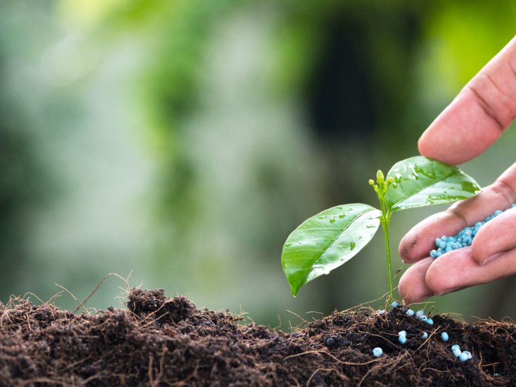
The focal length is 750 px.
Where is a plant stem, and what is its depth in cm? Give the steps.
Location: (386, 239)
Opposite edges: (383, 190), (390, 299)
Size in the image = √((390 - 383)² + (299 - 190)²) = 109 px
True size ≈ 3.9 cm
Distance from the camera = focal length × true size / size in the image = 750 × 3.9 / 109 = 26.8 cm
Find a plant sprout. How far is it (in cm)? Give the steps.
Location: (366, 219)
Opposite edges: (283, 267), (457, 168)
Size in the image = √((457 - 283)² + (267 - 168)²) = 200 px
True size ≈ 7.2 cm
Distance from the camera = focal length × true size / size in the image = 750 × 7.2 / 200 = 27.0 cm
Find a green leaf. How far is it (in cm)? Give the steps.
Location: (327, 242)
Opposite edges: (285, 272), (376, 209)
Size in the image = √((376 - 285)² + (272 - 209)²) = 111 px
True size ≈ 3.8 cm
Distance from the camera = focal length × true size / size in the image = 750 × 3.8 / 111 = 25.7 cm
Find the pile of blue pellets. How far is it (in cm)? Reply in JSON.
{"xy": [474, 229], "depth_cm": 29.8}
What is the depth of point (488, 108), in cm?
33.4
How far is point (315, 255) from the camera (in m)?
0.253
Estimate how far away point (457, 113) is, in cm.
33.1
